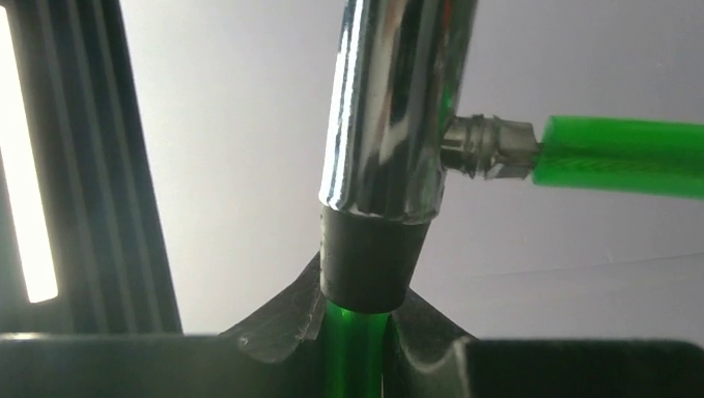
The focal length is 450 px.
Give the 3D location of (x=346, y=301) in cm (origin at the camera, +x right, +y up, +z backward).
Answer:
(-0.1, -1.9, -8.4)

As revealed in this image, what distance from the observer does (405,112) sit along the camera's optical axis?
0.073 meters

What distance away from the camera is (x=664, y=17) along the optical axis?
1.888ft

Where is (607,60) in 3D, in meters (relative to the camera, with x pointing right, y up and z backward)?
(0.347, 0.188, -0.598)

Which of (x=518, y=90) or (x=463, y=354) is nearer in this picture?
(x=463, y=354)

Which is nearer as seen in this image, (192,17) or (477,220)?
(477,220)

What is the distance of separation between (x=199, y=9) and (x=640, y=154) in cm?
80.2

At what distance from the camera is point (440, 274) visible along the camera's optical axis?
68.3cm

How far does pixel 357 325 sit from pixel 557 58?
643mm

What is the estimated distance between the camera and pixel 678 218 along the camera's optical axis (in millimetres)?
581

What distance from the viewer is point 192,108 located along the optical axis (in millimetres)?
763

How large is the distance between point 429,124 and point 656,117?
64.8 centimetres

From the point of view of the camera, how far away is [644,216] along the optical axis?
23.35 inches

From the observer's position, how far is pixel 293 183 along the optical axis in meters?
0.716

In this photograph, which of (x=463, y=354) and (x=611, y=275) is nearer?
(x=463, y=354)

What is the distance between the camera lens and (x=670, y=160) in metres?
0.071

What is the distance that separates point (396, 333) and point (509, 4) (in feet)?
2.189
